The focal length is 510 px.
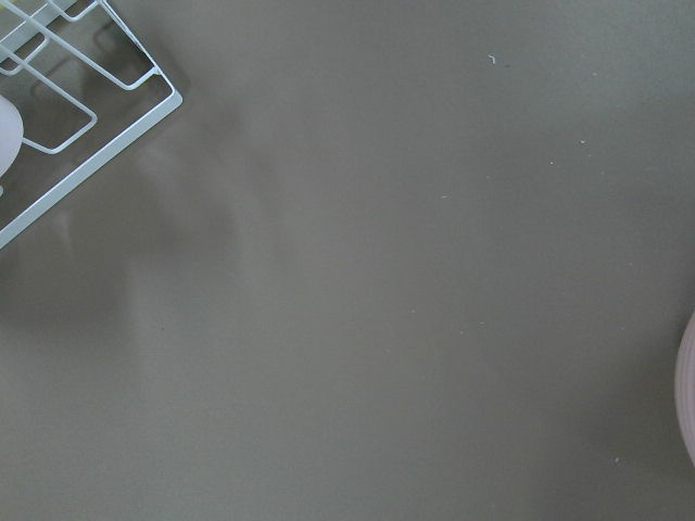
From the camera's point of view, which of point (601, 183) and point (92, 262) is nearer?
point (601, 183)

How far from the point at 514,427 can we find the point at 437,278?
0.104 metres

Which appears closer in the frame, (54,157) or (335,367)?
(335,367)

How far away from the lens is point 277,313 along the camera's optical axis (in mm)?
342

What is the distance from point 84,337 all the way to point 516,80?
0.351m

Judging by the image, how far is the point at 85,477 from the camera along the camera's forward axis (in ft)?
1.110

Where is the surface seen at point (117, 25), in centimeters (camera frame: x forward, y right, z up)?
(38.8, -17.7, 18.4)

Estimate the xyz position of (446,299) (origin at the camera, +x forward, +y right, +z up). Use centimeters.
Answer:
(33.2, 6.5, -2.3)

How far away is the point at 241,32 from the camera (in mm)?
379

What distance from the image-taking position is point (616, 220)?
0.329 meters

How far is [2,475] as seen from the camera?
0.344m

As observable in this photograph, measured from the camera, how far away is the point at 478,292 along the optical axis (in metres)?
0.330

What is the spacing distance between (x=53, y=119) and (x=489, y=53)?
1.069 feet

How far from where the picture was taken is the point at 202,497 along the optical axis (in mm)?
328

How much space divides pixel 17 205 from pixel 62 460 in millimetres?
187

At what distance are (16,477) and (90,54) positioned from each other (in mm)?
311

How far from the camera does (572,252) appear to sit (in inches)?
12.93

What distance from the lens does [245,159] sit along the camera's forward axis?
36.2cm

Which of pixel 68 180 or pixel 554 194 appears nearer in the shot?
pixel 554 194

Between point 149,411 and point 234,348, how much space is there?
0.071 meters

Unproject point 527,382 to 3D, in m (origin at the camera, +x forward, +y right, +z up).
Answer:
(0.318, 0.113, -0.075)
